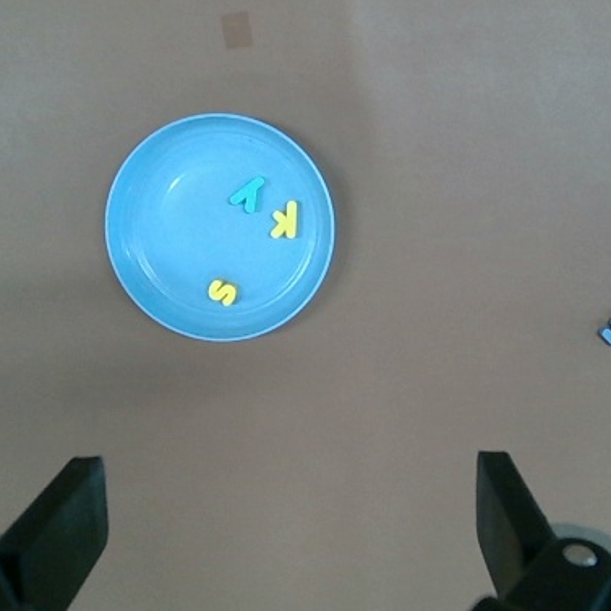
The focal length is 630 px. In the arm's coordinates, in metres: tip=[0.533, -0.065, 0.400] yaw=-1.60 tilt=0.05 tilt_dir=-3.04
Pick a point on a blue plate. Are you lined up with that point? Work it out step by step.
Blue plate: at (201, 196)
Going straight down, the gripper lands at: (319, 238)
Error right in the image ≈ -0.104 m
Error up in the image ≈ 0.038 m
Image right, in the arm's axes = (cos(yaw), sin(yaw)) = (cos(-1.60), sin(-1.60)) = (-0.029, -1.000)
Image up, in the arm's axes = (-sin(yaw), cos(yaw)) = (1.000, -0.029)
Move = error right * image right + error up * image up = -0.104 * (-0.029, -1.000) + 0.038 * (1.000, -0.029) = (0.041, 0.103) m
Target = tip + move = (0.533, -0.065) + (0.041, 0.103) = (0.574, 0.038) m
Distance to move = sqrt(0.041^2 + 0.103^2) = 0.111 m
Lined up (within 0.02 m)? 0.111 >= 0.02, so no
